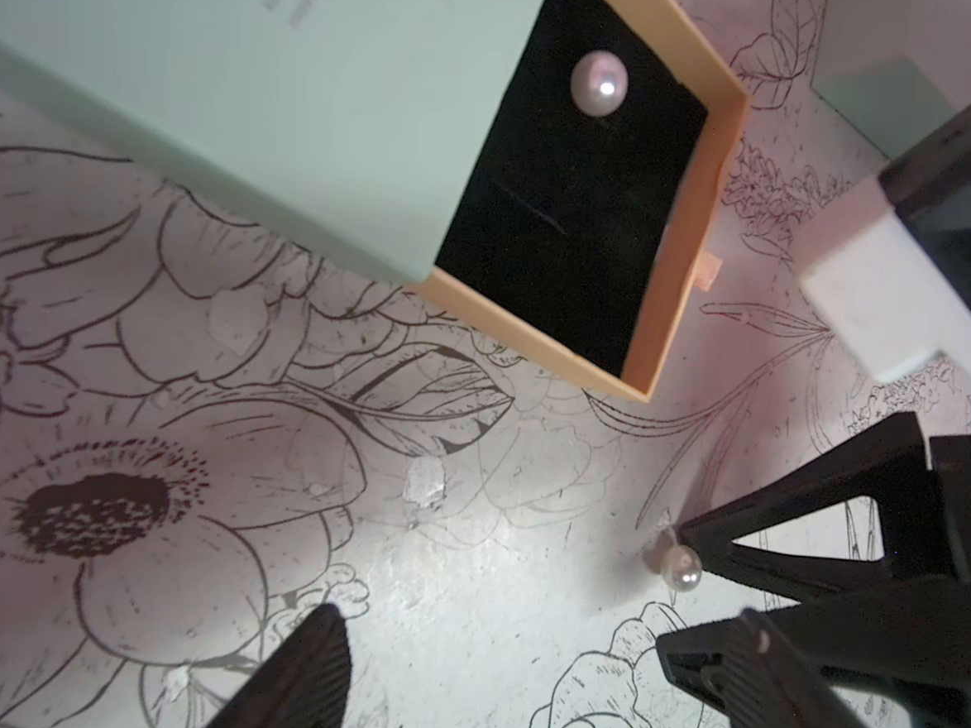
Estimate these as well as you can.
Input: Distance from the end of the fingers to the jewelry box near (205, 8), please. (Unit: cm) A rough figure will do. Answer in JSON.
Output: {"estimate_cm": 11}
